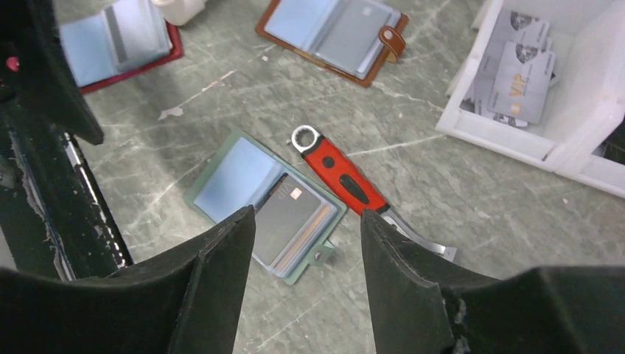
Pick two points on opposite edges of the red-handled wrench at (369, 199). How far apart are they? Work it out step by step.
Actual size: about 3.1 cm
Opposite edges: (358, 213), (377, 191)
Size in pixels = sqrt((377 - 358)^2 + (213 - 191)^2) = 29 px
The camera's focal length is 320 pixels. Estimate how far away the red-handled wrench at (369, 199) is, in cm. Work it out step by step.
Distance = focal length * actual size / size in pixels = 320 * 3.1 / 29 = 34.2 cm
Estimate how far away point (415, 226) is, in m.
0.340
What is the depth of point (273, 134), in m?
0.374
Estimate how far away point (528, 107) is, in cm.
33.9
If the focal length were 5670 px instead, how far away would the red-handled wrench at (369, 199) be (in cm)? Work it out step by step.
Distance = focal length * actual size / size in pixels = 5670 * 3.1 / 29 = 606.1 cm
